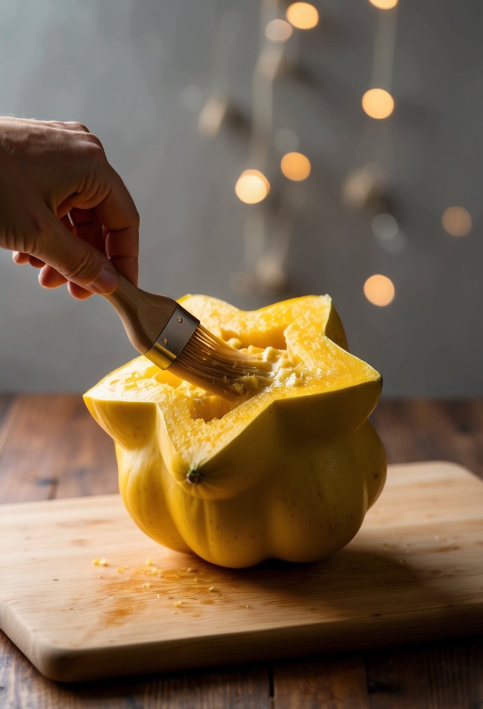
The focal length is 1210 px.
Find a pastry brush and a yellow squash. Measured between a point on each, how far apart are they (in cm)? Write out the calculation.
Pastry brush: at (180, 341), depth ≈ 75.1 cm
Yellow squash: at (252, 440), depth ≈ 70.8 cm
Gap across the image ≈ 7.3 cm
Depth gap = 75.1 − 70.8 = 4.3 cm
Straight-line distance = √(gap across the image² + depth gap²) = √(7.3² + 4.3²) = 8.5 cm
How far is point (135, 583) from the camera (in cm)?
75.9
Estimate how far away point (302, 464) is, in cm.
73.3
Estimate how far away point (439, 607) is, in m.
0.724
